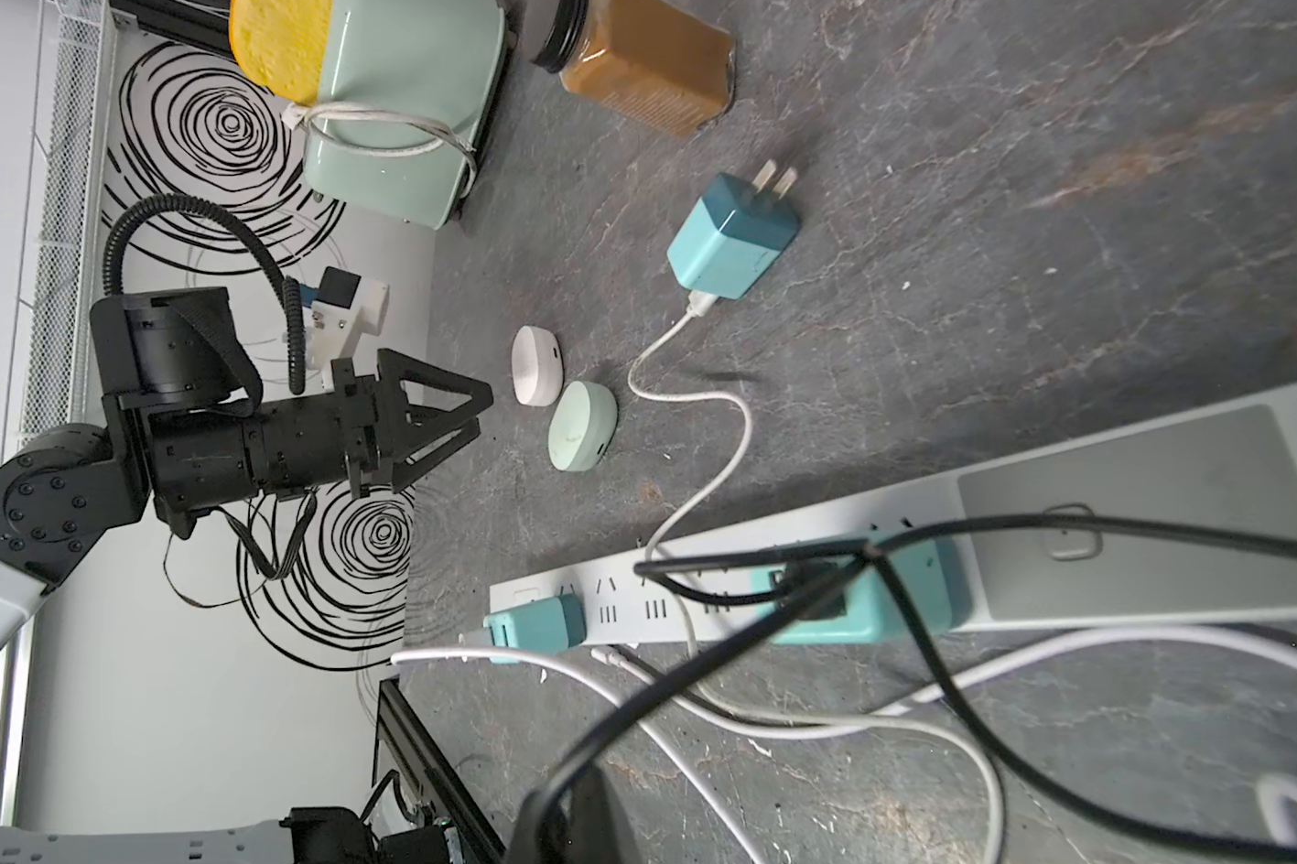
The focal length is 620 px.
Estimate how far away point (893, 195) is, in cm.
26.5
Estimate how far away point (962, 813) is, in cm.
19.3
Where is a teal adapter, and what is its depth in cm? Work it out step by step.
Pixel: (741, 227)
Endpoints: (698, 201), (778, 255)
Span in pixels = sqrt((778 - 698)^2 + (255 - 201)^2) = 97 px
True span: about 4.7 cm
Depth = focal length * true span / span in pixels = 620 * 4.7 / 97 = 30.0 cm
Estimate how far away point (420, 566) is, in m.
0.681
